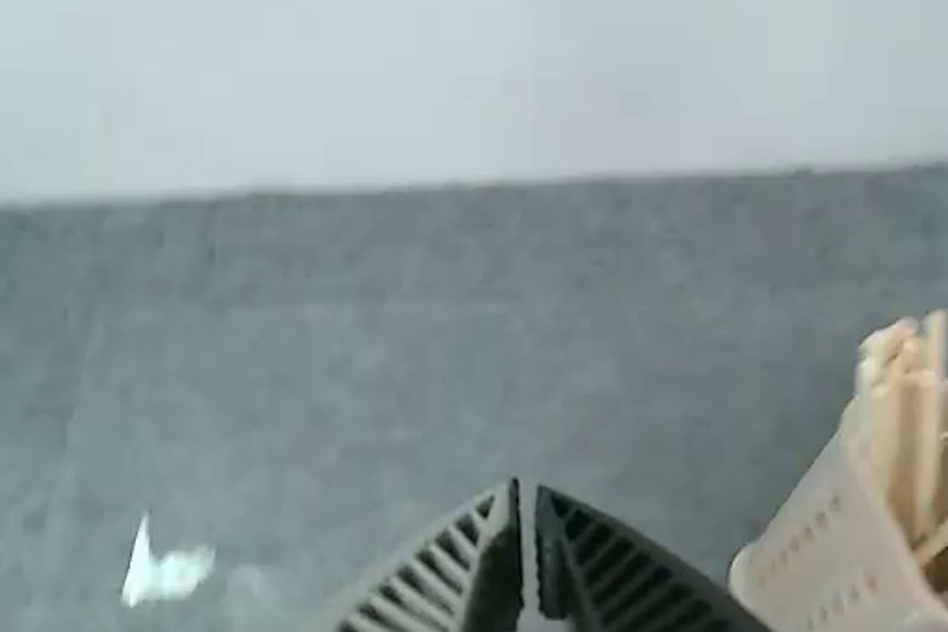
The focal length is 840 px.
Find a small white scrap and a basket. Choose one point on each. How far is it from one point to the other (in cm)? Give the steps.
Small white scrap: pixel (168, 577), depth: about 37.1 cm
Basket: pixel (833, 577), depth: about 28.0 cm
Gap in the image plane: about 26.8 cm
Depth gap = 37.1 - 28.0 = 9.1 cm
Straight-line distance = sqrt(gap in the image plane^2 + depth gap^2) = sqrt(26.8^2 + 9.1^2) = 28.3 cm
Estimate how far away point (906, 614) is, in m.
0.242
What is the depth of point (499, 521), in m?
0.119
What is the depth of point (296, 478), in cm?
39.9
